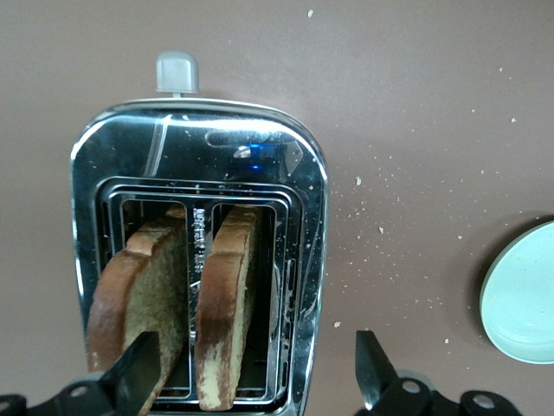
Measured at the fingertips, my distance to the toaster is 9.9 centimetres.
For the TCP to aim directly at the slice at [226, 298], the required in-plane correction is 1.5 centimetres to the left and 2.1 centimetres up.
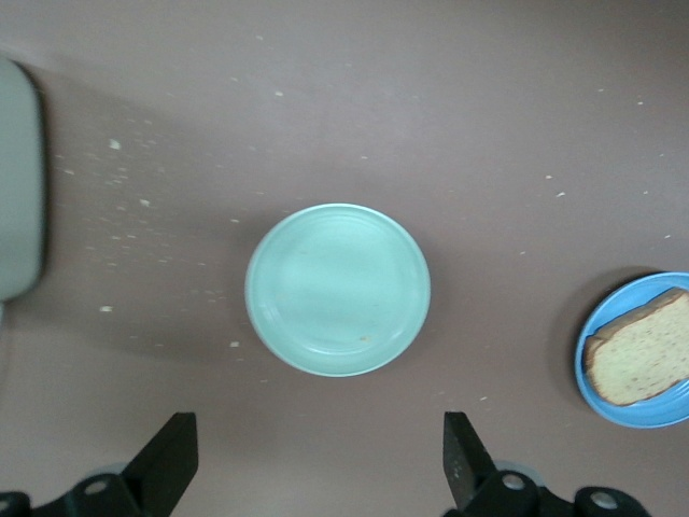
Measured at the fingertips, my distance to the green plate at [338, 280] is 31.4 centimetres.
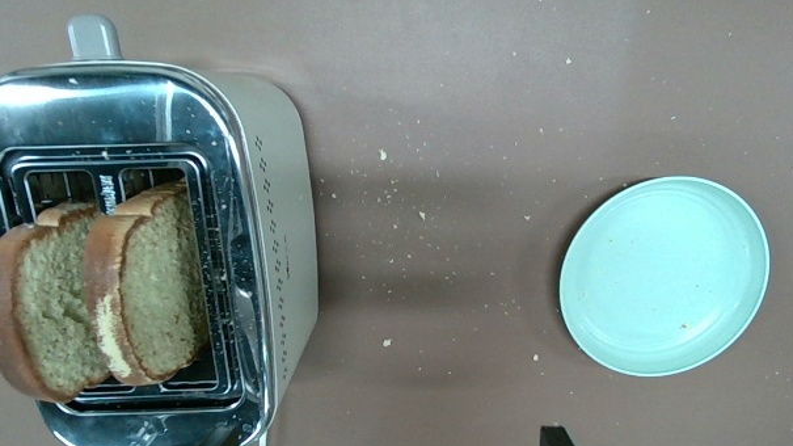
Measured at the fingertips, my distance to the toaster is 23.0 centimetres.
